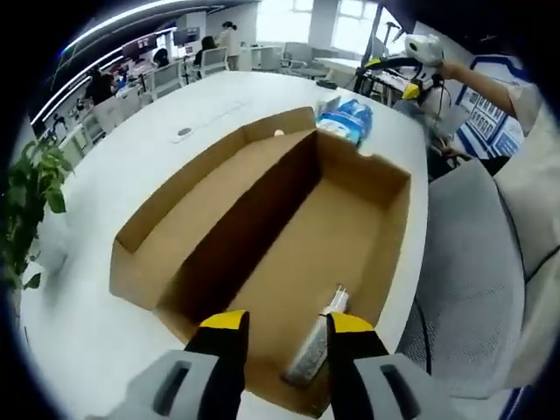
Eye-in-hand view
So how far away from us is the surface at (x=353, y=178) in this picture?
26.8cm.

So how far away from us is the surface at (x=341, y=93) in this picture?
61.2cm.

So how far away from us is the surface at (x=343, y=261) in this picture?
23.2cm.

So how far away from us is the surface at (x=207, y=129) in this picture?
38.4cm.

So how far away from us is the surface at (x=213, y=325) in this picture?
8.1cm.

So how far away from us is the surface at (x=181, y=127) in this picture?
39.8cm.

